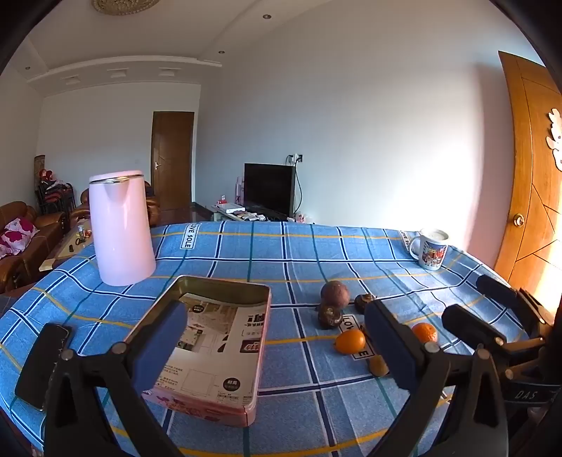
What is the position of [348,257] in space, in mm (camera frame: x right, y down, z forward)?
(184, 41, 517)

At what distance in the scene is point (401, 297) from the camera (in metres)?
0.358

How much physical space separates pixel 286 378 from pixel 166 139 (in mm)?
4544

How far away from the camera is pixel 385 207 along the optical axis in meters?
1.290

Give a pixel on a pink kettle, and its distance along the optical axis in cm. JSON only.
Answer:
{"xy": [121, 229], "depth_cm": 31.9}

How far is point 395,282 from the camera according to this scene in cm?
41.4

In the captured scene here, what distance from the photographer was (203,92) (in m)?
3.405

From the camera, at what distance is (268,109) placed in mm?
2024

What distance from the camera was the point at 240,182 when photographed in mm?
2512

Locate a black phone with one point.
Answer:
(42,366)

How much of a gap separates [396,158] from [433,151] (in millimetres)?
272

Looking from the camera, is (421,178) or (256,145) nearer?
(421,178)

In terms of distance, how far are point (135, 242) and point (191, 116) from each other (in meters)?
4.463

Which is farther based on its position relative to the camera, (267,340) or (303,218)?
(303,218)

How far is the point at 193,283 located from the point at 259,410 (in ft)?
0.724

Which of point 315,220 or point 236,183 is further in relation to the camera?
point 236,183

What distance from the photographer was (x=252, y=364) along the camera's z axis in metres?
0.222

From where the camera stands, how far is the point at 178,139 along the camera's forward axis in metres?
3.719

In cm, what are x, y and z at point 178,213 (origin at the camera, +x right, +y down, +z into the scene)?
(-189.1, -54.1, 392.6)
